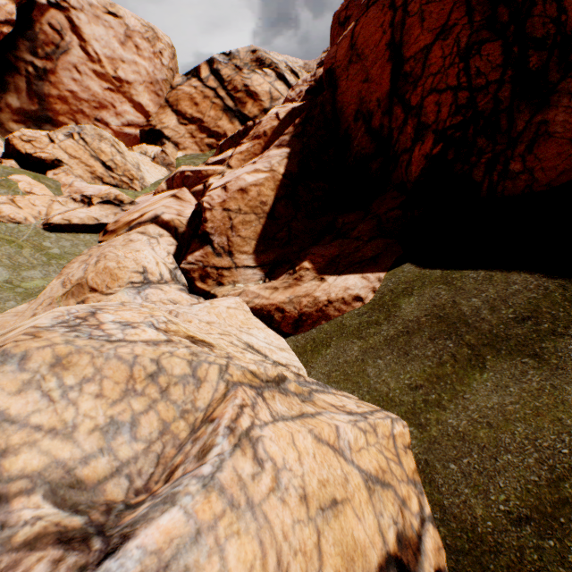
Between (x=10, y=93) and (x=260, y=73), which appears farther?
(x=260, y=73)

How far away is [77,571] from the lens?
2.39 m

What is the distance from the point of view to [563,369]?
255 inches

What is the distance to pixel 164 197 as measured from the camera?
18672 mm

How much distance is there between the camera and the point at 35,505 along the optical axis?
9.78 feet

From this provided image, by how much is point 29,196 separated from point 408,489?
883 inches

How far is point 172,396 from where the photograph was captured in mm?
4363

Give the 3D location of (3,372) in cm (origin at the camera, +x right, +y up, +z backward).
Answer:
(-353, -107, -356)

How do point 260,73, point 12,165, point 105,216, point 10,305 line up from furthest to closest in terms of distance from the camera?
point 260,73 > point 12,165 > point 105,216 > point 10,305

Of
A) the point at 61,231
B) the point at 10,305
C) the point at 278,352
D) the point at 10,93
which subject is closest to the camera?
the point at 278,352

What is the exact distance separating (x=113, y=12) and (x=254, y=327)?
4203 cm

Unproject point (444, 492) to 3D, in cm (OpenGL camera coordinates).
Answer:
(333, -435, -601)

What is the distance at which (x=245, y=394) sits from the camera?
15.6ft

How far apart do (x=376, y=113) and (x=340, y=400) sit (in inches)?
573

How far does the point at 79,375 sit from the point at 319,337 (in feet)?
24.5

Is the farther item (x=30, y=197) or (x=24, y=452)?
(x=30, y=197)

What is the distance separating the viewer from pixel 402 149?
44.2ft

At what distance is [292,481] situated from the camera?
12.8 ft

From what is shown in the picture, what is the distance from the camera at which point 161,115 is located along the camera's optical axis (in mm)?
35375

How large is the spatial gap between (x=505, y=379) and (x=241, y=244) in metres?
11.0

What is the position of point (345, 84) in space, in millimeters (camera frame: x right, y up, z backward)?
(3396, 11517, -16344)

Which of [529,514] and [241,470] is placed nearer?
[241,470]

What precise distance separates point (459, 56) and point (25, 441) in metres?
17.0
